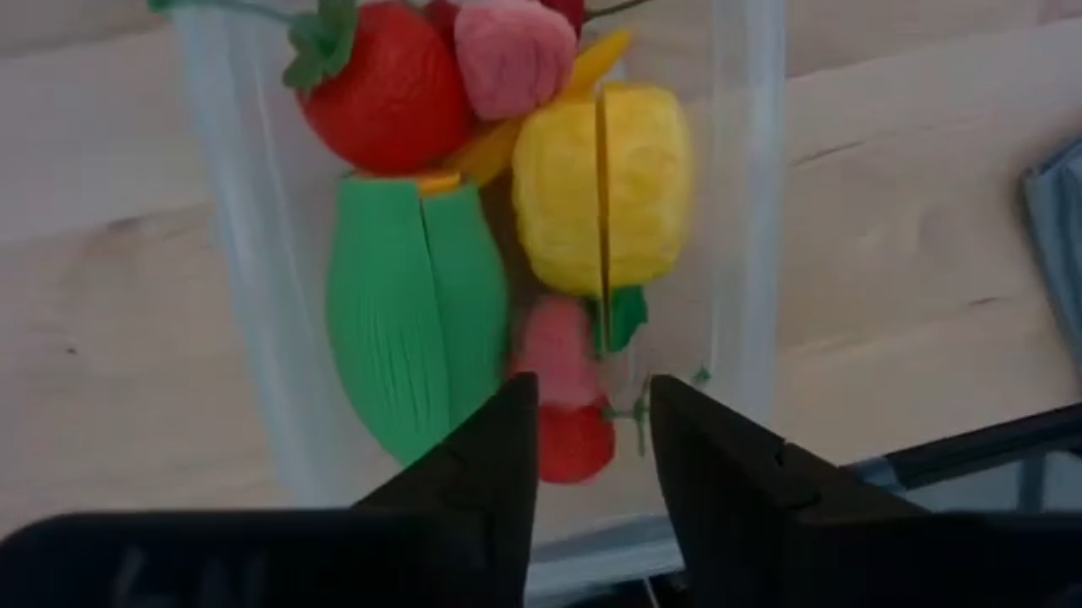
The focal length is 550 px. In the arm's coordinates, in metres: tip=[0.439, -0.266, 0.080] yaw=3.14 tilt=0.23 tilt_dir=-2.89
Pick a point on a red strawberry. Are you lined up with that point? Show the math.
Red strawberry: at (577, 431)
Going straight down, the gripper lands at: (547, 333)
Error right in the image ≈ 0.007 m
Error up in the image ≈ -0.029 m
Image right, in the arm's axes = (cos(yaw), sin(yaw)) = (cos(3.14), sin(3.14)) = (-1.000, 0.002)
Image up, in the arm's axes = (-sin(yaw), cos(yaw)) = (-0.002, -1.000)
Move = error right * image right + error up * image up = 0.007 * (-1.000, 0.002) + (-0.029) * (-0.002, -1.000) = (-0.007, 0.029) m
Target = tip + move = (0.439, -0.266) + (-0.007, 0.029) = (0.432, -0.237) m
Distance to move = sqrt((-0.007)^2 + 0.029^2) = 0.030 m
Lined up (within 0.02 m)? 0.030 >= 0.02, so no
